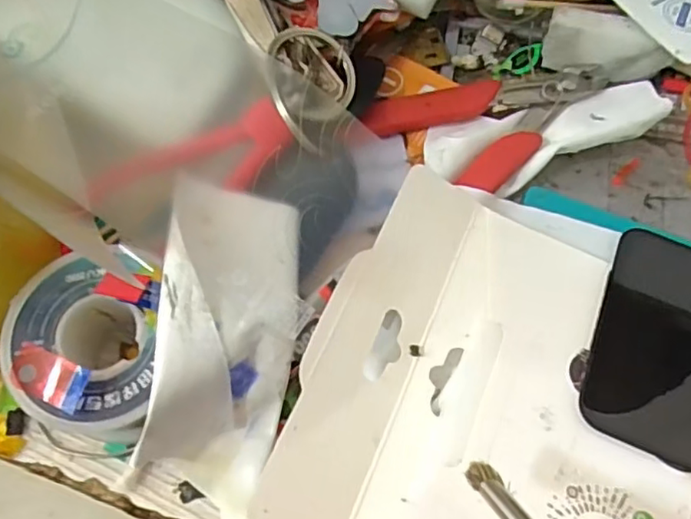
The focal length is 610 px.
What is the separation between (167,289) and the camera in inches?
6.82

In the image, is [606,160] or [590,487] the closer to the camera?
[590,487]

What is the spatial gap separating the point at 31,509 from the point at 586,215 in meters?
0.898

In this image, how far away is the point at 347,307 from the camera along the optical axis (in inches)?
6.87

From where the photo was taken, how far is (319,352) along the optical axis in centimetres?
16.8

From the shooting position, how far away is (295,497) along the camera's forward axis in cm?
15.9

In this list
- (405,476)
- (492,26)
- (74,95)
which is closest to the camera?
(405,476)

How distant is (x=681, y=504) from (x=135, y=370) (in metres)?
0.156

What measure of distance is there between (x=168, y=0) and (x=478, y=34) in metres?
0.119

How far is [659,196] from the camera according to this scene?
8.66 inches

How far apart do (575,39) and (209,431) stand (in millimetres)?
186

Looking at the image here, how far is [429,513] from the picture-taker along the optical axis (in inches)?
6.41

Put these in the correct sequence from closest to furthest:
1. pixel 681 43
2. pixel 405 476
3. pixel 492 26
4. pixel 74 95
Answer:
1. pixel 405 476
2. pixel 74 95
3. pixel 681 43
4. pixel 492 26

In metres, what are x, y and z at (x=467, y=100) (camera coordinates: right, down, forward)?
(0.044, -0.058, 0.222)

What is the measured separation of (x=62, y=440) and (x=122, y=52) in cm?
12.7

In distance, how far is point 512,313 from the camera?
0.625 ft

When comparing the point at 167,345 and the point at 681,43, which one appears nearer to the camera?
the point at 167,345

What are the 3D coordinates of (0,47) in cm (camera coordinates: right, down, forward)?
(-11.0, -6.8, 19.6)

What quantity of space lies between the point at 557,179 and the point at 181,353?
145mm

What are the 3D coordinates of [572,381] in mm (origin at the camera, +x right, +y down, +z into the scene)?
(68, 37, 183)

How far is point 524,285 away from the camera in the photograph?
195mm

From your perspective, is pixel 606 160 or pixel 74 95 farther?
pixel 606 160

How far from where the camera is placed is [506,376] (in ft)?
0.597
